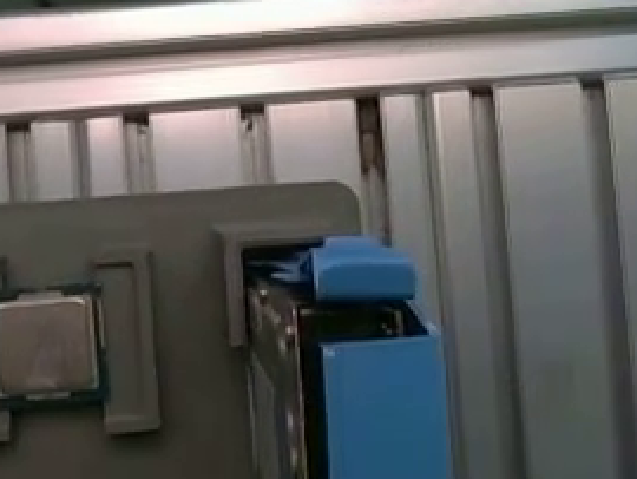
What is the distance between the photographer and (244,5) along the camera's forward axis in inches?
12.54

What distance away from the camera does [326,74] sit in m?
0.322

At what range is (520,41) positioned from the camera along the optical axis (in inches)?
12.97

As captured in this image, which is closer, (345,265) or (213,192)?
(345,265)

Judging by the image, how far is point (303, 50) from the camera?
322mm

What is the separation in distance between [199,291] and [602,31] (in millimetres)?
169

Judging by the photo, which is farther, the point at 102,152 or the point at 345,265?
the point at 102,152

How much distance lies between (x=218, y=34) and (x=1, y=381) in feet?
0.444

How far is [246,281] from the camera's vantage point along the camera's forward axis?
0.966 ft

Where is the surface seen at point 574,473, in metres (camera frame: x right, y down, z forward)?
(0.088, 0.081, 0.333)

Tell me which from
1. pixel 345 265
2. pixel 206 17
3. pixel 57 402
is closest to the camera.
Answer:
pixel 345 265

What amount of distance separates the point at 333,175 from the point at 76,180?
0.088 metres

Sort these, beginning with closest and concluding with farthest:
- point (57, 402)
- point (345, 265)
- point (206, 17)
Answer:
1. point (345, 265)
2. point (57, 402)
3. point (206, 17)

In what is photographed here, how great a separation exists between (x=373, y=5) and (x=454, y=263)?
93 millimetres

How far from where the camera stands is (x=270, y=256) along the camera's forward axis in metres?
0.295

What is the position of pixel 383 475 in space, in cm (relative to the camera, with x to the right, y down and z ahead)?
(1.1, 4.0, 16.3)

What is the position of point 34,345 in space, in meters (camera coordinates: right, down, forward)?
(-0.090, 0.033, 0.292)

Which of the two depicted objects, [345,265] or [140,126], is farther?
[140,126]

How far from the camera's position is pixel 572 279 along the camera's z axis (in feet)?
1.091

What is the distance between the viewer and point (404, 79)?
0.325 meters

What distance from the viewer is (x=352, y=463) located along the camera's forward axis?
6.37 inches

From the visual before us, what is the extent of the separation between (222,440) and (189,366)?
0.087 ft

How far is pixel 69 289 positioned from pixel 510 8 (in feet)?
0.586
